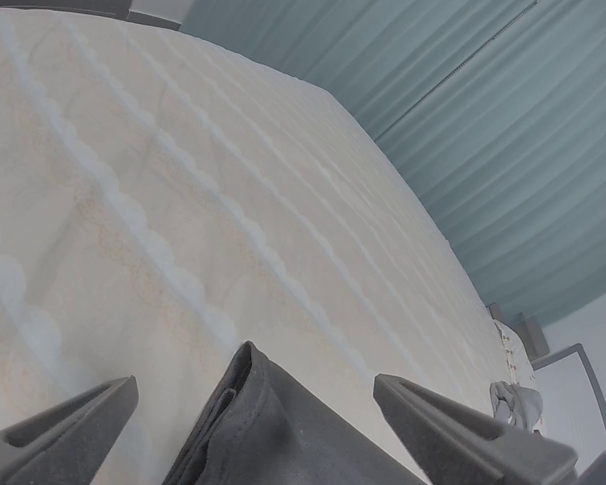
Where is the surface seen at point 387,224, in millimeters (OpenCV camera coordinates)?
(163, -34, 498)

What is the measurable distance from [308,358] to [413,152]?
1.463m

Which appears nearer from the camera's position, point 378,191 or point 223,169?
point 223,169

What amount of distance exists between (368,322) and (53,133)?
0.313 meters

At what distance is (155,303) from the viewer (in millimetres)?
118

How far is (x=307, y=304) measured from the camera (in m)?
0.208

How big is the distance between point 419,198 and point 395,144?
0.328 metres

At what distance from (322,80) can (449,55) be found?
27.70 inches

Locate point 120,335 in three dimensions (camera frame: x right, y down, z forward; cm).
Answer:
(-8.4, 4.3, 9.6)

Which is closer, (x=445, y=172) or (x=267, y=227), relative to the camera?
(x=267, y=227)

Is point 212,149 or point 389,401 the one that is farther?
point 212,149

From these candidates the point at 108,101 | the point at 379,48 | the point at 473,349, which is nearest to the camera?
the point at 108,101

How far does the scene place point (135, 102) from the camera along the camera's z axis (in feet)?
0.615

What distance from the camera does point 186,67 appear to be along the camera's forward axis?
29.1 cm

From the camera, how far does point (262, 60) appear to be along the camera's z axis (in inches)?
55.91

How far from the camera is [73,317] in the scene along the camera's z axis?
0.084 meters

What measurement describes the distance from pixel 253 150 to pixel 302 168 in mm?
85

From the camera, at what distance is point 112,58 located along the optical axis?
0.636 feet

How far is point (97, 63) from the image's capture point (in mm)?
175

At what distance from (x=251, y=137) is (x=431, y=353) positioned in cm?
38.5

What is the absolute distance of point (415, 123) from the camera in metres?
1.312

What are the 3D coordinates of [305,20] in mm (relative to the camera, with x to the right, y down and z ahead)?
(65, -1288, 1249)

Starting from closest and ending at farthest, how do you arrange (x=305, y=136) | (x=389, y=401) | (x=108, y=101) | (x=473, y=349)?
1. (x=389, y=401)
2. (x=108, y=101)
3. (x=305, y=136)
4. (x=473, y=349)
